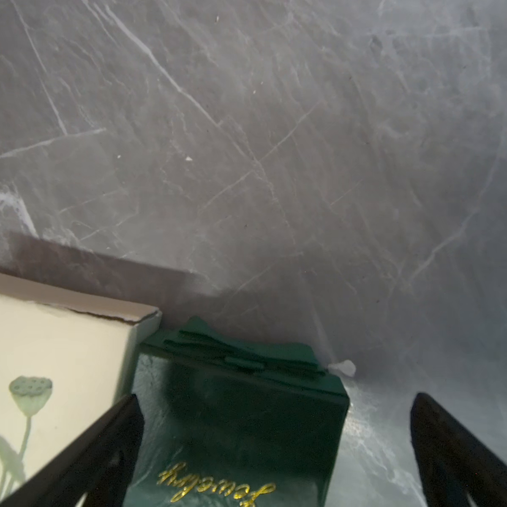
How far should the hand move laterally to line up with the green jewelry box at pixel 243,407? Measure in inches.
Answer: left 0.5 in
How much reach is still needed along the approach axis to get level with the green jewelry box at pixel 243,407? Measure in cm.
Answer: 0.8 cm
